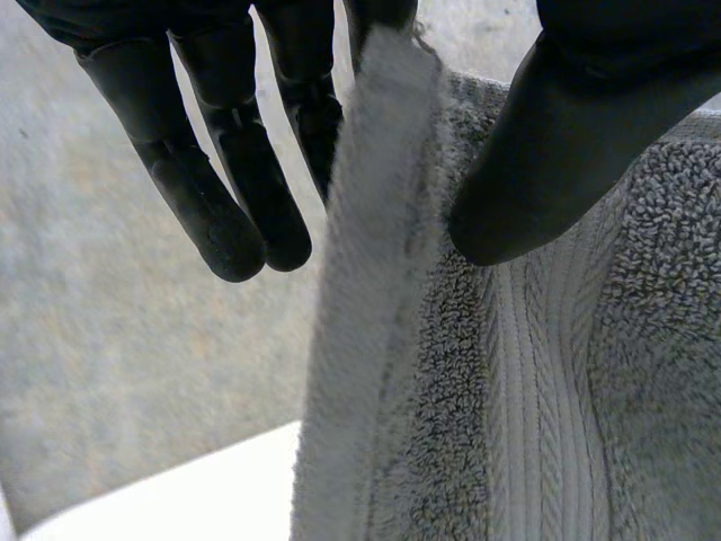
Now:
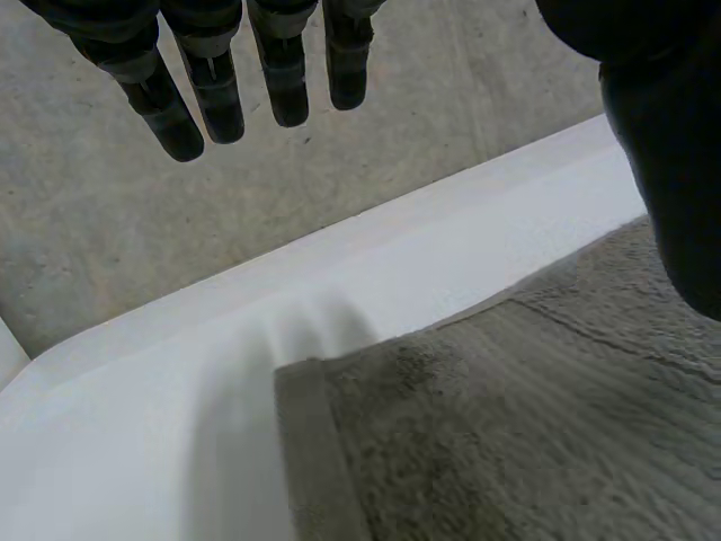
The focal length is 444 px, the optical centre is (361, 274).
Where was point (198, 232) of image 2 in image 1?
[182, 425]
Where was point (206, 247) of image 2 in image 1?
[186, 437]
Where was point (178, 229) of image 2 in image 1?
[167, 422]
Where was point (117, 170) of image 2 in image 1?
[129, 375]
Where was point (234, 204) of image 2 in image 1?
[215, 403]
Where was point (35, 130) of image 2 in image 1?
[74, 343]
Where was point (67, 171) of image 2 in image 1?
[89, 375]
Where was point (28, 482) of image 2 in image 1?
out of view
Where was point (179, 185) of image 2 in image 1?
[174, 387]
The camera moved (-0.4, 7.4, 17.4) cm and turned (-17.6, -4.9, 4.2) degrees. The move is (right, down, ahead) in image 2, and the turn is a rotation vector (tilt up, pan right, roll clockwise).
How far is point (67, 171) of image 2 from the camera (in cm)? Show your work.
In image 1: (89, 375)
Lens distortion: small
Without the rotation = (89, 375) rotated by (17.6, 4.9, -4.2) degrees = (148, 252)
Parallax in x = 148 - 67 = 81 px
Pixels from centre = 148 - 361 = -213 px
Depth = (focal length * move right - pixels from centre * move ahead) / parallax = (444 * (-0.4) - (-213) * 17.4) / 81 = (-177.6 - (-3706.2)) / 81 = 3528.6 / 81 = 43.6 cm
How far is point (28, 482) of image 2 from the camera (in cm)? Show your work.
In image 1: out of view, so can't triangulate
Depth ≈ 20.6 cm
